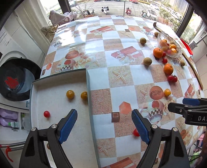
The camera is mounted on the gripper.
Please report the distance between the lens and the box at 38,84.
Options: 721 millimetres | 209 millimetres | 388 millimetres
209 millimetres
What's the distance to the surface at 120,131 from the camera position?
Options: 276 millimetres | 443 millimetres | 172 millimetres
172 millimetres
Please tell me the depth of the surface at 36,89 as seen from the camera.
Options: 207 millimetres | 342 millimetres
207 millimetres
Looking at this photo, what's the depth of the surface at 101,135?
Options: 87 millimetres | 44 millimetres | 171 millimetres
171 millimetres
